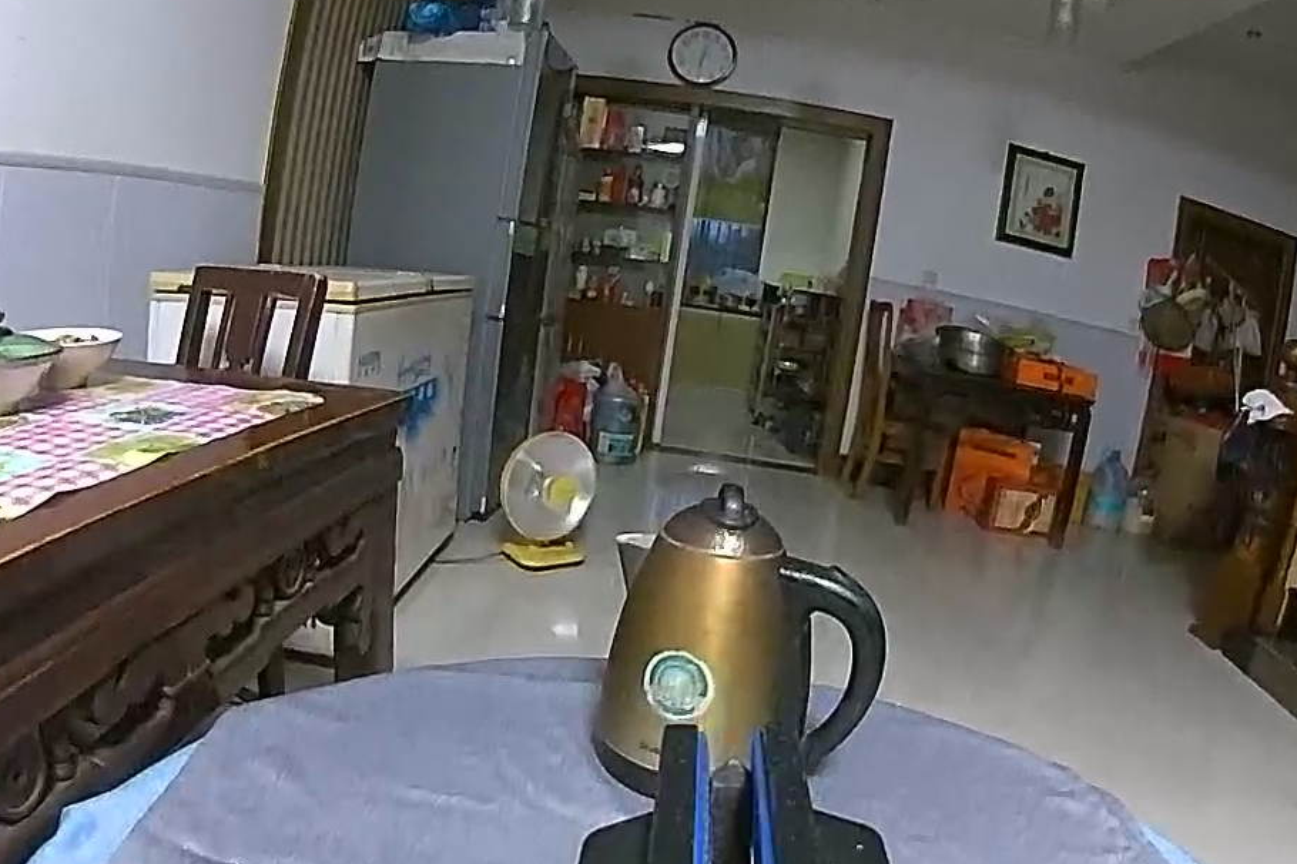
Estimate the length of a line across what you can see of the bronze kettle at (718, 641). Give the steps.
Physical size ≈ 20.3 cm
Opposite edges: (615, 628), (882, 664)
Size in the image = √((882 - 615)² + (664 - 628)²) = 269 px
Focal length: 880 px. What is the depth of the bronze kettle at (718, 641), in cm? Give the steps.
Depth = focal length × physical size / size in the image = 880 × 20.3 / 269 = 66.4 cm
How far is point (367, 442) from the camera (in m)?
0.939
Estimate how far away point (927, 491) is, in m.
4.549
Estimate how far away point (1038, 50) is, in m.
4.176
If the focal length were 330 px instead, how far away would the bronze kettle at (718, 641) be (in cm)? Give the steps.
Depth = focal length × physical size / size in the image = 330 × 20.3 / 269 = 24.9 cm
